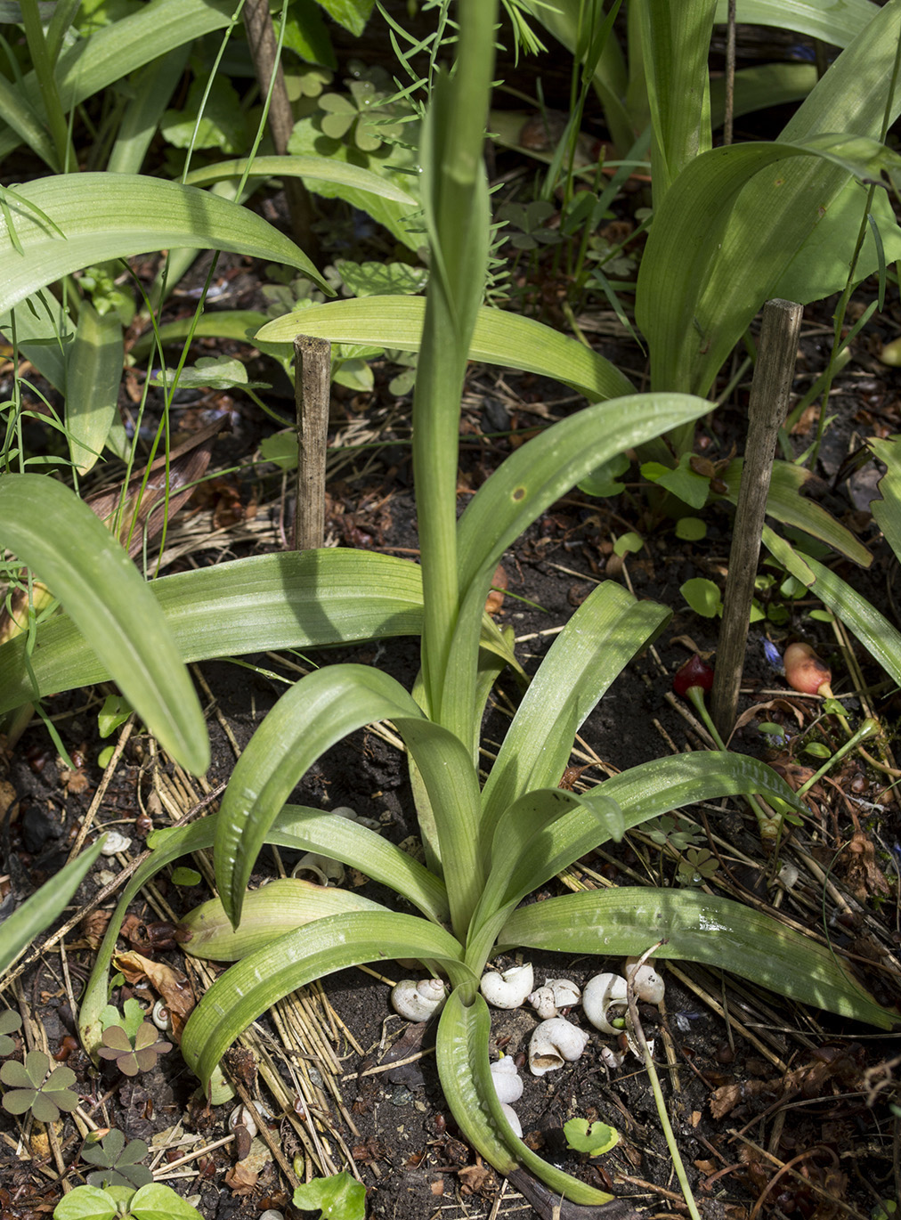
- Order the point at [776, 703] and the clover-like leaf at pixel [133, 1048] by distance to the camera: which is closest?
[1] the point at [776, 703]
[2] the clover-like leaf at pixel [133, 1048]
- 2
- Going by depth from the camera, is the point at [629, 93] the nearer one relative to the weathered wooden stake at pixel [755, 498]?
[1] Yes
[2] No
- 2
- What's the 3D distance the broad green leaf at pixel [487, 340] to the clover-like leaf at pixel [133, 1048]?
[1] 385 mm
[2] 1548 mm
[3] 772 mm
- 1
